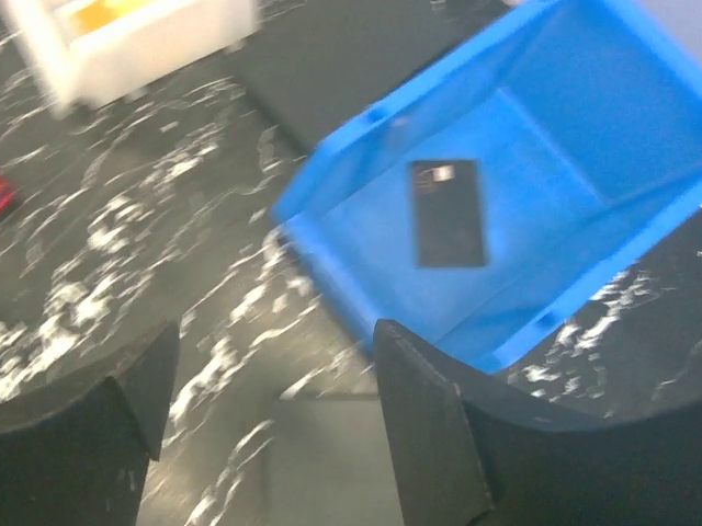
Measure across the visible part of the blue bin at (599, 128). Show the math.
Real span ≈ 14.9 cm
Opposite edges: (422, 72), (600, 285)
Apparent span = √((600 - 422)² + (285 - 72)²) = 278 px
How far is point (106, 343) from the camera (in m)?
0.34
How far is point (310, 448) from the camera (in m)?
0.31
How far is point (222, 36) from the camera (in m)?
0.37
